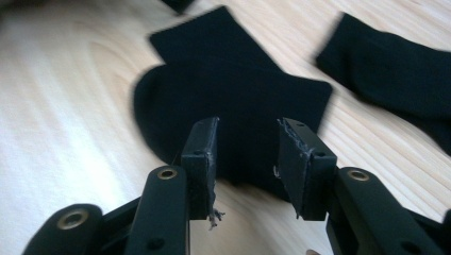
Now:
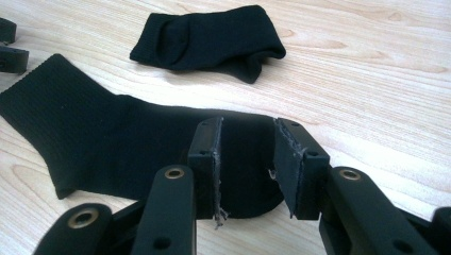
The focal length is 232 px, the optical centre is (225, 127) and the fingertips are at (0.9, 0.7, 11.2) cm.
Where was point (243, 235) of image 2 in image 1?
out of view
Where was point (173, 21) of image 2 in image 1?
[373, 35]
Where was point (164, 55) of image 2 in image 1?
[352, 71]
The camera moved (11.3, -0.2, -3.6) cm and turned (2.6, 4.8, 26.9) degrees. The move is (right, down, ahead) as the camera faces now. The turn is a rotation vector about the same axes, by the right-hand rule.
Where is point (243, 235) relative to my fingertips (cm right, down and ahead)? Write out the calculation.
Match in image 1: out of view, so can't triangulate
Depth by eye ≈ 14.6 cm
Right of the camera = (x - centre x) * depth / focal length = (243 - 225) * 14.6 / 232 = 1.1 cm
Down from the camera = (y - centre y) * depth / focal length = (235 - 127) * 14.6 / 232 = 6.8 cm
From the fingertips = (right, down, depth) - fingertips = (1.1, 6.8, 14.6) - (0.9, 0.7, 11.2) = (0.2, 6.1, 3.4) cm
Is that point where the fingertips would close? no
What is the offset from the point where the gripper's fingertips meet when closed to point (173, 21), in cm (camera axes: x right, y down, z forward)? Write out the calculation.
Match in image 1: (373, 35)
Lens distortion: small
With the camera's turn undone = (373, 35) rotated by (-2.6, -4.8, -26.9) degrees = (294, 1)
Parallax in x = 294 - 173 = 121 px
Pixels from centre = 294 - 225 = 69 px
Depth = (focal length * move right - pixels from centre * move ahead) / parallax = (232 * 11.3 - 69 * (-3.6)) / 121 = (2621.6 - (-248.4)) / 121 = 2870 / 121 = 23.7 cm
Right of the camera = (x - centre x) * depth / focal length = (173 - 225) * 23.7 / 232 = -5.3 cm
Down from the camera = (y - centre y) * depth / focal length = (21 - 127) * 23.7 / 232 = -10.8 cm
From the fingertips = (right, down, depth) - fingertips = (-5.3, -10.8, 23.7) - (0.9, 0.7, 11.2) = (-6.2, -11.5, 12.5) cm
Is that point where the fingertips would close? no
